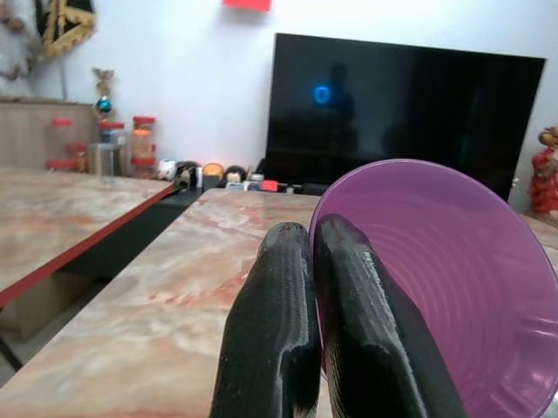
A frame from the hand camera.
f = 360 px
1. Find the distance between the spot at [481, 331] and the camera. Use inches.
4.7 in
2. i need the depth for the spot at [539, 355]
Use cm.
10.1 cm
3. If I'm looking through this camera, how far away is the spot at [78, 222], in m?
0.643 m
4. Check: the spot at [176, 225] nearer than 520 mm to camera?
No
